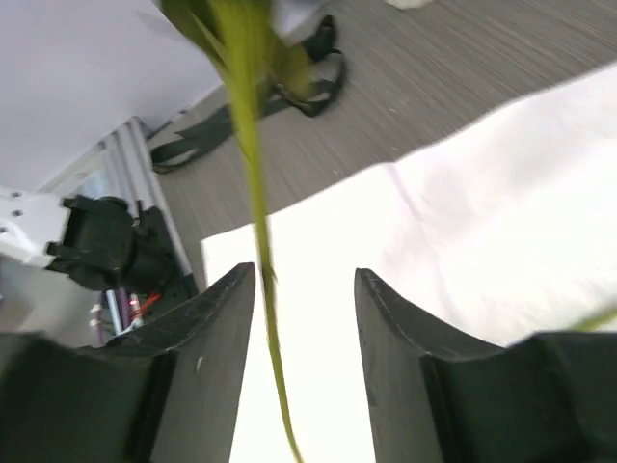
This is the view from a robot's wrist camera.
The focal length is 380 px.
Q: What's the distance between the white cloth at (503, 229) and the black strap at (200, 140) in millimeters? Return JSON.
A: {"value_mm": 420}
